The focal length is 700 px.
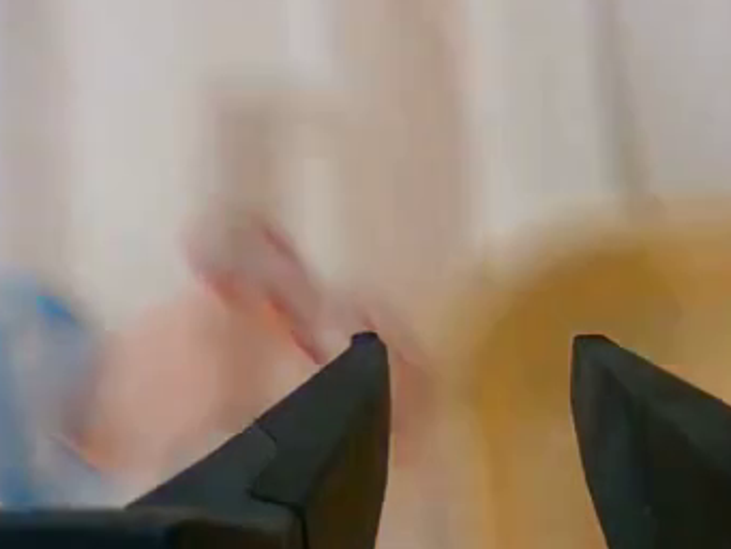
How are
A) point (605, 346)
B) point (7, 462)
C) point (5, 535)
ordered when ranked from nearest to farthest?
point (5, 535)
point (605, 346)
point (7, 462)

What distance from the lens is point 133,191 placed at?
0.769 ft

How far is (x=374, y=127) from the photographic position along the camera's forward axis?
22.6 centimetres

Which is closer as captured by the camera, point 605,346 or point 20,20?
point 605,346

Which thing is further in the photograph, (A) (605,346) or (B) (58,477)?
(B) (58,477)

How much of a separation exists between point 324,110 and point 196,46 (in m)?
0.049

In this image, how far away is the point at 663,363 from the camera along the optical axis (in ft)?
0.697

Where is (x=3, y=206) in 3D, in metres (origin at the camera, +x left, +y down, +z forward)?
(0.120, -0.023, 0.239)

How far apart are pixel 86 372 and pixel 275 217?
0.258 ft

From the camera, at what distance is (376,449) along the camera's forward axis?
0.091 meters

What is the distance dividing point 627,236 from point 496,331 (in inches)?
2.03

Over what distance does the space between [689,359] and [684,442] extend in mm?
158

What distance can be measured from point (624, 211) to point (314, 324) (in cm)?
10.6

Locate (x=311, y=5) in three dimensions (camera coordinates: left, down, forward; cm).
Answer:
(1.8, -9.0, 23.1)

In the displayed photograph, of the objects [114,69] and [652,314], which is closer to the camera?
[652,314]

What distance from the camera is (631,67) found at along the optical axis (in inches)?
8.57

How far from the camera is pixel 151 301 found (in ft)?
0.762

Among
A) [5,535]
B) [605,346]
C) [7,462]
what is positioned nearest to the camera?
[5,535]

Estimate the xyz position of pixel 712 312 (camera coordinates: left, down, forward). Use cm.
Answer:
(-11.0, 1.2, 21.1)

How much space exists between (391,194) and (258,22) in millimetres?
74

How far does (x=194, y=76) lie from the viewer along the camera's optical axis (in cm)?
23.4

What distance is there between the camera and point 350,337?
0.224m

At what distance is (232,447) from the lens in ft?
0.236
